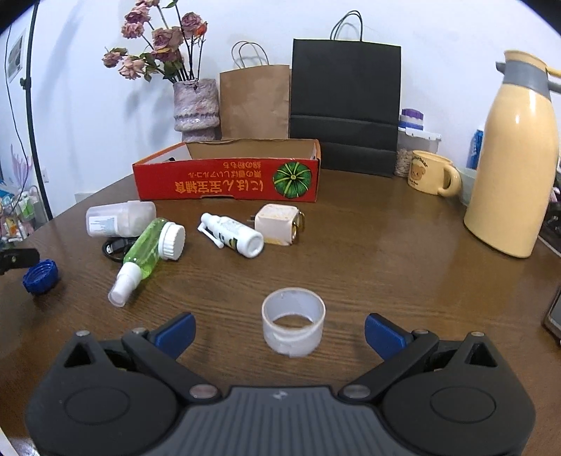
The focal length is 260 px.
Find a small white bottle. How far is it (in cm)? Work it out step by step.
Location: (223, 230)
Edge pixels: (227, 245), (236, 220)
Size in pixels = sqrt((236 - 227)^2 + (245 - 220)^2) = 27 px
Actual size ≈ 2.9 cm
Distance from the camera = focal length * actual size / size in pixels = 260 * 2.9 / 27 = 27.9 cm
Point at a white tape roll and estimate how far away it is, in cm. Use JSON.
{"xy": [285, 301], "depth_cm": 19.6}
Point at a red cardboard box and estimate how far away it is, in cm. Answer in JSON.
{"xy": [273, 170], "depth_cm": 38.4}
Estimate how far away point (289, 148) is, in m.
0.57
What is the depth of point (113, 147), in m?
0.86
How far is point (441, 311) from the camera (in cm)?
20.3
